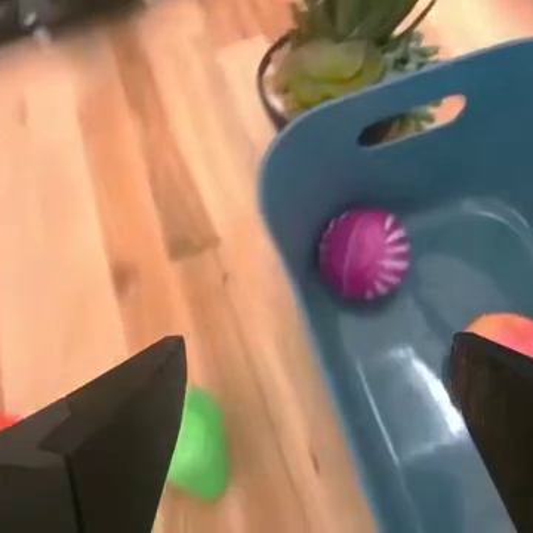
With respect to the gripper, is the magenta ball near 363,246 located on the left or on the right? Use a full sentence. Relative to the gripper, the magenta ball near 363,246 is on the right.
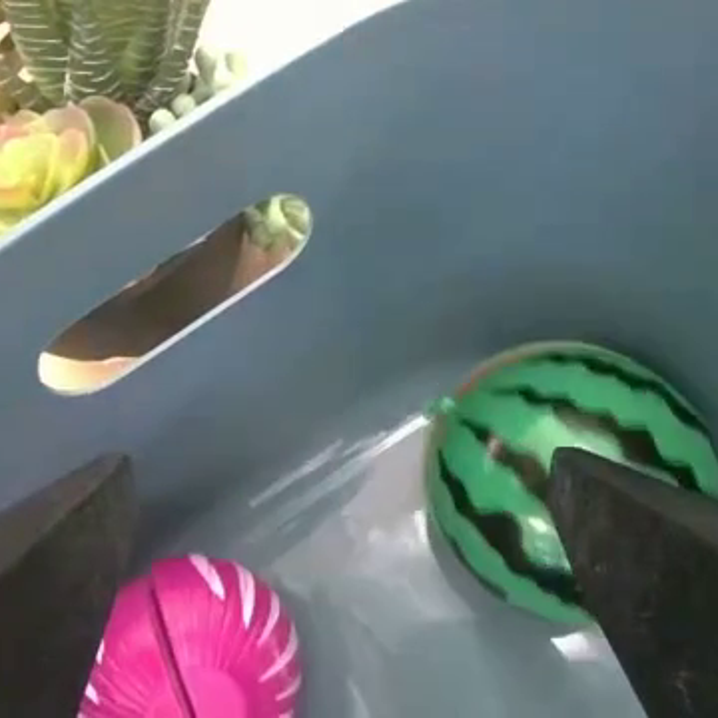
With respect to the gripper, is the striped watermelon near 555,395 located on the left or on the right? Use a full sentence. Relative to the gripper, the striped watermelon near 555,395 is on the right.
